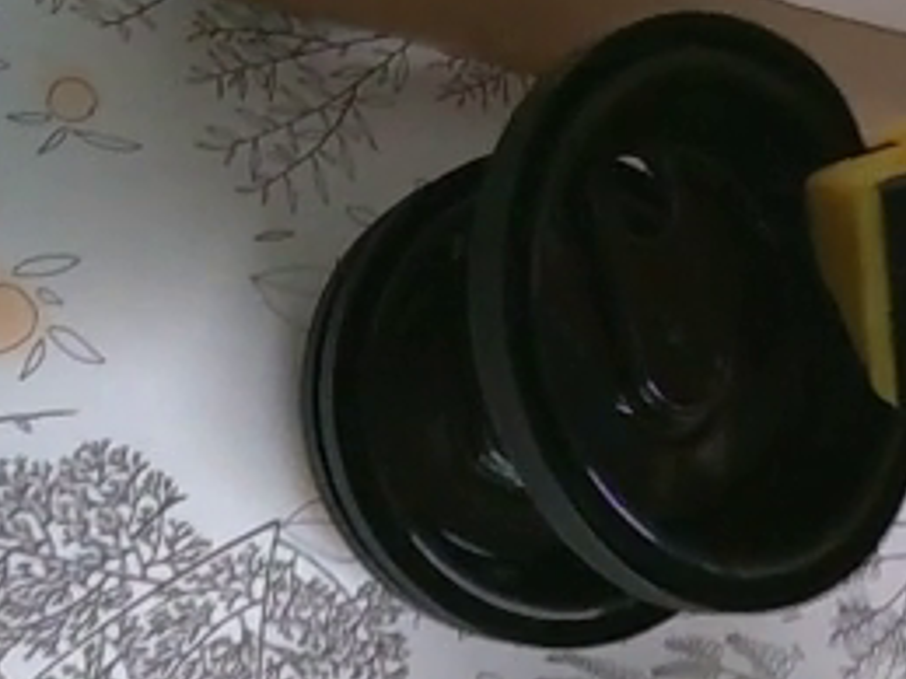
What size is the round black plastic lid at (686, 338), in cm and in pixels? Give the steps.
Real size ≈ 8.4 cm
Opposite edges: (626, 32), (739, 609)
Size in pixels = √((739 - 626)² + (609 - 32)²) = 588 px
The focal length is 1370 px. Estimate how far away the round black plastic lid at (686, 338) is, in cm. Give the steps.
Distance = focal length · real size / size in pixels = 1370 · 8.4 / 588 = 19.6 cm
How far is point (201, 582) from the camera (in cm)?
24.3
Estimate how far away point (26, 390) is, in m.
0.233
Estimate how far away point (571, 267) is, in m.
0.193
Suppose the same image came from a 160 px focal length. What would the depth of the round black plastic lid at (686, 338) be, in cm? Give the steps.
Distance = focal length · real size / size in pixels = 160 · 8.4 / 588 = 2.3 cm
